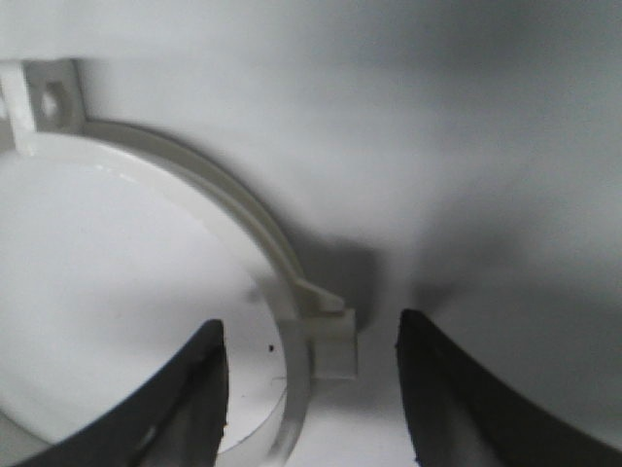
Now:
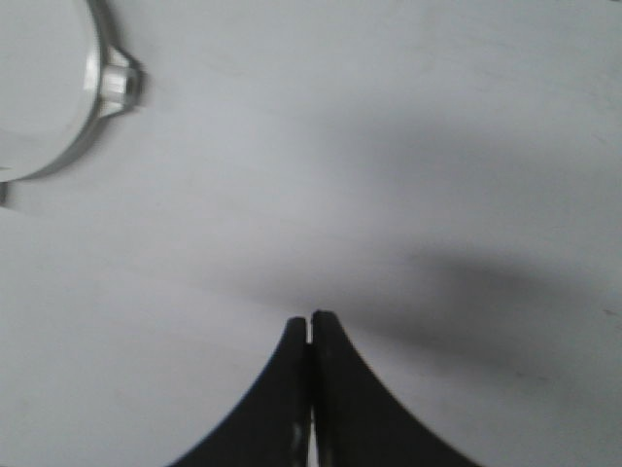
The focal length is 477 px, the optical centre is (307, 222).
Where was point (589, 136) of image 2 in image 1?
out of view
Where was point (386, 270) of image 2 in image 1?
out of view
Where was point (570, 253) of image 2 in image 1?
out of view
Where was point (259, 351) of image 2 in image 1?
out of view
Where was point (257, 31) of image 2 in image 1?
[593, 185]
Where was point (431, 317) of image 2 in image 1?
out of view
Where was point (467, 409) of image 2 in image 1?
out of view
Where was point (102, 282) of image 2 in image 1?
out of view
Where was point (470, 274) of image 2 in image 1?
out of view
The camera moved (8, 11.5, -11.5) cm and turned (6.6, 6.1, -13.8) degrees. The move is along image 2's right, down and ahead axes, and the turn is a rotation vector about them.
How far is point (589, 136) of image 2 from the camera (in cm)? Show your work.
Same point in image 1: out of view, so can't triangulate
Estimated depth ~ 23.9 cm
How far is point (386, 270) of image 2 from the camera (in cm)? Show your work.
Same point in image 1: out of view, so can't triangulate
Estimated depth ~ 25.6 cm
